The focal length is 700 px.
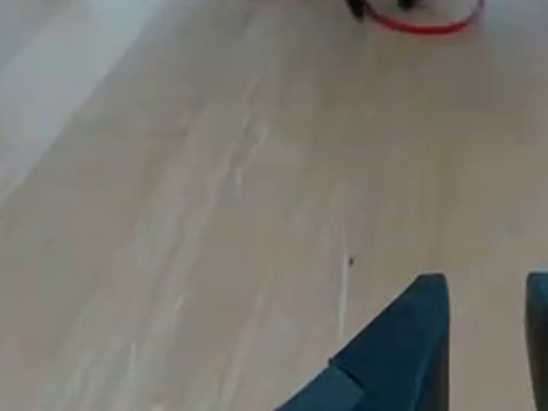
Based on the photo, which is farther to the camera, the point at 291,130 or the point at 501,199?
the point at 291,130

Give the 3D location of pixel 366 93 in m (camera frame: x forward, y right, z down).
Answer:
(0.258, 0.035, -0.042)

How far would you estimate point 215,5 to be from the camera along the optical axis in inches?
13.02

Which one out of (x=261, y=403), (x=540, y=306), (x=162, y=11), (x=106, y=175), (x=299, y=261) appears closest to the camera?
(x=540, y=306)

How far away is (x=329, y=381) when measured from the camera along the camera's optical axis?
7.1 cm

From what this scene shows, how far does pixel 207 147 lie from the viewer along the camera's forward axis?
0.823 feet

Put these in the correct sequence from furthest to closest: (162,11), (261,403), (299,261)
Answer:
1. (162,11)
2. (299,261)
3. (261,403)

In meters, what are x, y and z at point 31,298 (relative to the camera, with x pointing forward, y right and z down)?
(0.212, -0.066, 0.026)

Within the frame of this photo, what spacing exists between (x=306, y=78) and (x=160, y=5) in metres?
0.103

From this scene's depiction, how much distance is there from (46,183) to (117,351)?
8.2 cm

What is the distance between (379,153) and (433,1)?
0.108 m

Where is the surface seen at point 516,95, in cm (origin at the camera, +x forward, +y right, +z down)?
(24.1, 8.7, -4.0)

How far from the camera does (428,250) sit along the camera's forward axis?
0.642ft

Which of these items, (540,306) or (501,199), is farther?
(501,199)

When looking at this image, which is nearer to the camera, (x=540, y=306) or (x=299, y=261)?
(x=540, y=306)

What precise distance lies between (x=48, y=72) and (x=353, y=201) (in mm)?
156

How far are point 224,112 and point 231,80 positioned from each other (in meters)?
0.022

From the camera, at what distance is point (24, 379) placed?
191mm

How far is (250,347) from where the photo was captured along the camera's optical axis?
0.603 feet

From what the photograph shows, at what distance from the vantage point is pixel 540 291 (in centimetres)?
9.3

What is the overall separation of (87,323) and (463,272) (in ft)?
0.336

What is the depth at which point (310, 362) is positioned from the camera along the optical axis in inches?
6.95

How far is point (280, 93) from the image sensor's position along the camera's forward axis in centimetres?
26.7
